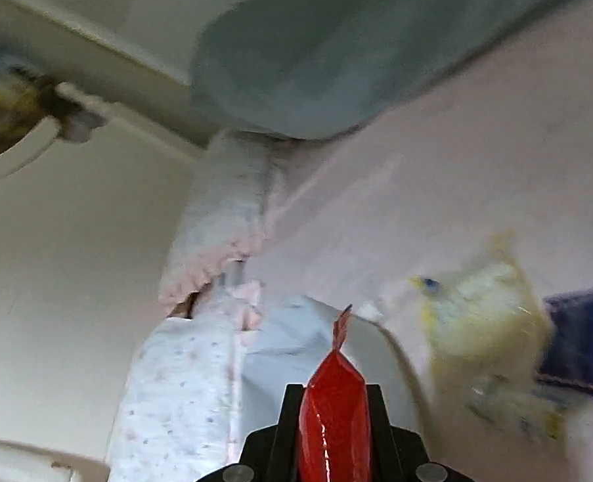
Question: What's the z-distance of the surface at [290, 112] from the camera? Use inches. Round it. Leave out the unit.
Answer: 27

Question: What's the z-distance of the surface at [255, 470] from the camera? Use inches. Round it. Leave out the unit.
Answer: 3

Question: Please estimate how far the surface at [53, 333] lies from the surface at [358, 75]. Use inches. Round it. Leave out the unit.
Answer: 30

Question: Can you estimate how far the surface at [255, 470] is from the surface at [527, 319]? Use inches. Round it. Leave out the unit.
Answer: 8

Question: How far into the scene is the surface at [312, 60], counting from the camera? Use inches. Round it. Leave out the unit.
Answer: 23

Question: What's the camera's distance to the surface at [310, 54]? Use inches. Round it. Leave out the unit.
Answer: 23

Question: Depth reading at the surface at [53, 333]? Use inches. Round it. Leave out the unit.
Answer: 29

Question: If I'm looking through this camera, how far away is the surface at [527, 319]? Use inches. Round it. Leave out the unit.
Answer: 9

